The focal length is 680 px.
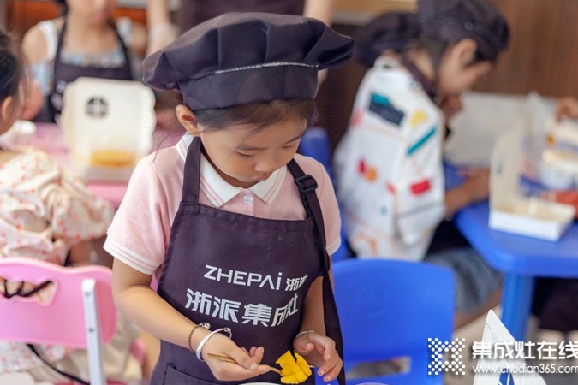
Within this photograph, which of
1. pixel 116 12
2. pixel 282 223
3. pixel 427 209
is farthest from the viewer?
pixel 116 12

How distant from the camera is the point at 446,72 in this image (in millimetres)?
1871

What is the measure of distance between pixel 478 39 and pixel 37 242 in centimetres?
125

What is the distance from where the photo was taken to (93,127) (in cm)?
172

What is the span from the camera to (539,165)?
1.98m

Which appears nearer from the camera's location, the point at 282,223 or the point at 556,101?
the point at 282,223

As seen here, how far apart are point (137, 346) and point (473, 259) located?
1035 millimetres

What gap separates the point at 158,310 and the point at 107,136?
95cm

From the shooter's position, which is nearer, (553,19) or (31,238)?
(31,238)

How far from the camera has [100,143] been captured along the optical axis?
1731mm

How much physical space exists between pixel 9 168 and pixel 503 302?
1.16 m

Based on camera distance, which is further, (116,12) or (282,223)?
(116,12)

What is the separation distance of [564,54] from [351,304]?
1.81 metres

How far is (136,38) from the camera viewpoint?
7.24 feet

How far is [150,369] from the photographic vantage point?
1.35 m

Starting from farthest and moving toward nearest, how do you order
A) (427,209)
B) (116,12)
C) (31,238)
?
(116,12), (427,209), (31,238)

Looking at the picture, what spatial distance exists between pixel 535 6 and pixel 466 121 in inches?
26.1

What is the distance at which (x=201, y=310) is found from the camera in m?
0.92

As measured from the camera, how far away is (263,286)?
92 cm

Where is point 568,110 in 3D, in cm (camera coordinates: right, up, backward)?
(91, 27, -222)

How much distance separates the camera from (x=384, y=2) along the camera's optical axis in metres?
2.50

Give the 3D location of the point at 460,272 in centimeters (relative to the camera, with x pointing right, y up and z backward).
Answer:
(49, -23, -195)

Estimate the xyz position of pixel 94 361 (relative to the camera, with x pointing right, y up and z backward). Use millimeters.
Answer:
(-292, -254, -1023)
